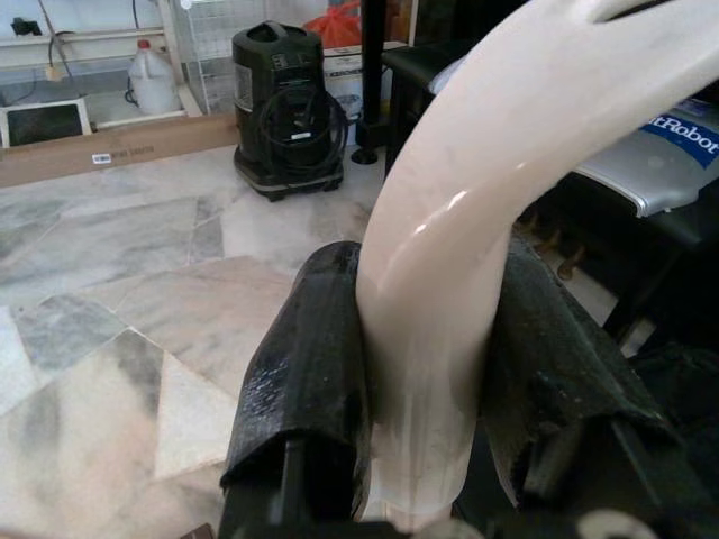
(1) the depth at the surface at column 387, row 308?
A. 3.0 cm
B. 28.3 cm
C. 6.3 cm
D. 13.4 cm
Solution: C. 6.3 cm
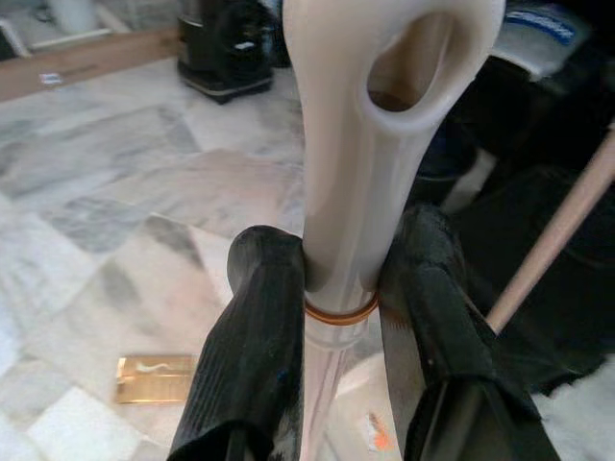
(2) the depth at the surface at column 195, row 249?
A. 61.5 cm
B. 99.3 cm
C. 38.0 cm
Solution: B. 99.3 cm
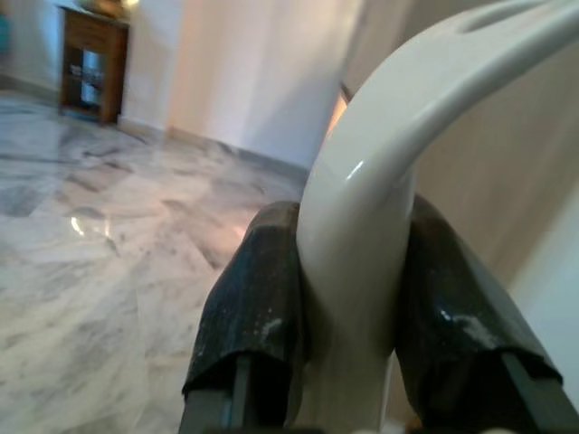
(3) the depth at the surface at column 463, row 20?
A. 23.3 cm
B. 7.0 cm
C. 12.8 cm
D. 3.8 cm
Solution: B. 7.0 cm
